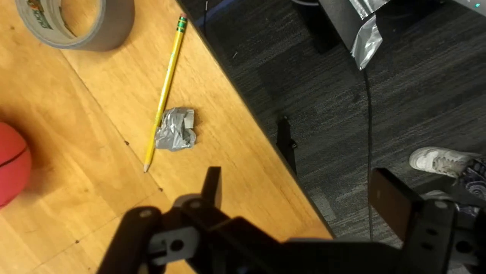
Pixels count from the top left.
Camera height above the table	29.7 cm
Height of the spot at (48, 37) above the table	4.1 cm
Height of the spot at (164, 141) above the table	1.7 cm
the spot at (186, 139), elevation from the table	1.6 cm
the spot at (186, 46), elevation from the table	0.0 cm
